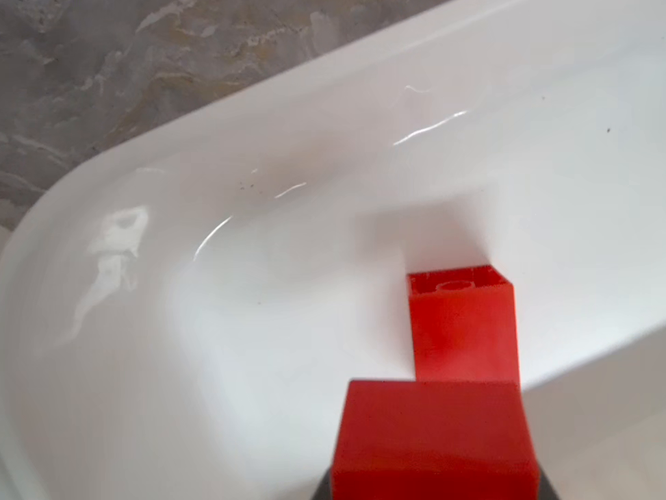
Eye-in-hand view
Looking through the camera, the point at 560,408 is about sixteen centimetres away.
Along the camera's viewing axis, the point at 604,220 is fifteen centimetres out.
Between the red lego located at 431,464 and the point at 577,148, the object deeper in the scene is the point at 577,148.
